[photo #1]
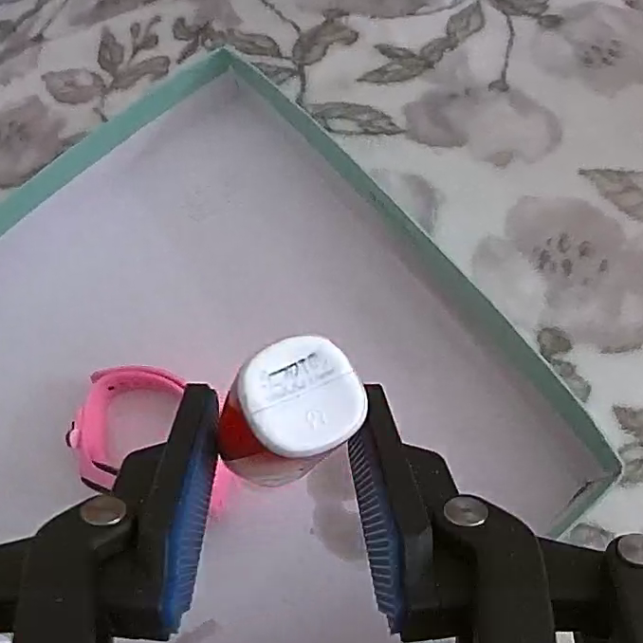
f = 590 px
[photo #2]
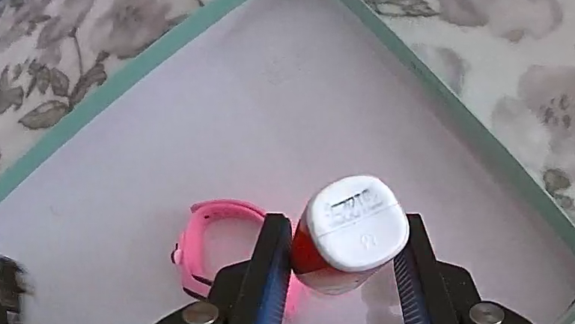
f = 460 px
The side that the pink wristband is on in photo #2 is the left.
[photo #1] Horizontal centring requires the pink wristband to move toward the right.
